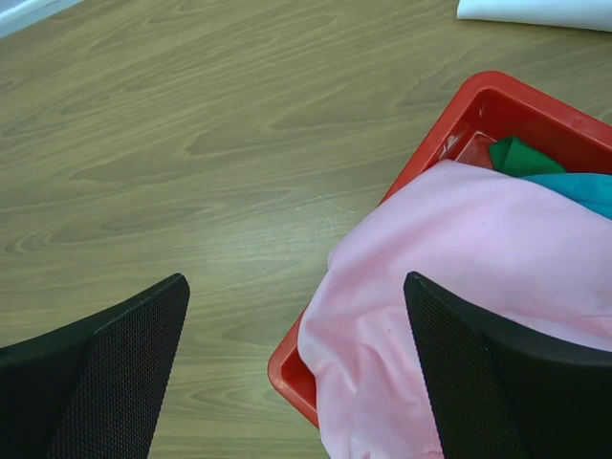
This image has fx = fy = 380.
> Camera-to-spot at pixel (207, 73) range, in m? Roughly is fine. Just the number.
0.43
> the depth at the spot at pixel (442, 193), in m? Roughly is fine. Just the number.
0.25
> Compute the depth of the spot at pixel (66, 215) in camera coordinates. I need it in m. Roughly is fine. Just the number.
0.50
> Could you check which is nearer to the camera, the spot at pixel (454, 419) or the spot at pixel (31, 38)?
spot at pixel (454, 419)
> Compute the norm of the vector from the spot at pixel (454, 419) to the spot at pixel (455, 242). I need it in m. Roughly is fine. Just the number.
0.16
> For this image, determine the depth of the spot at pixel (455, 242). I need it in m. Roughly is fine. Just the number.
0.24
